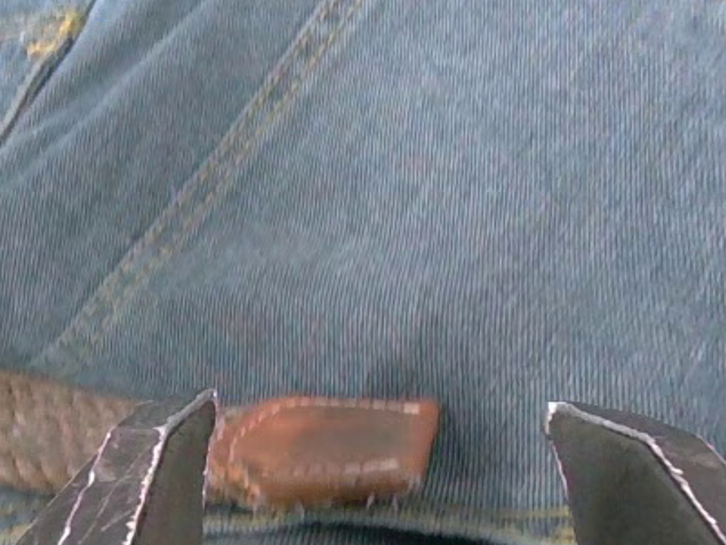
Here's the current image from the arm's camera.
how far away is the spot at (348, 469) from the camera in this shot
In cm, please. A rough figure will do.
About 12 cm from the camera.
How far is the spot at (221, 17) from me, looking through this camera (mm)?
The spot at (221, 17) sits about 200 mm away.
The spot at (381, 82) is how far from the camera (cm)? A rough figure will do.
The depth is 18 cm.
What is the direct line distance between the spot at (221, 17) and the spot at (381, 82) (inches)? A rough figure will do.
My estimate is 2 in.
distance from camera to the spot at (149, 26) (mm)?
Roughly 205 mm.
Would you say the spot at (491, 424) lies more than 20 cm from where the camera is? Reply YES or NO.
NO
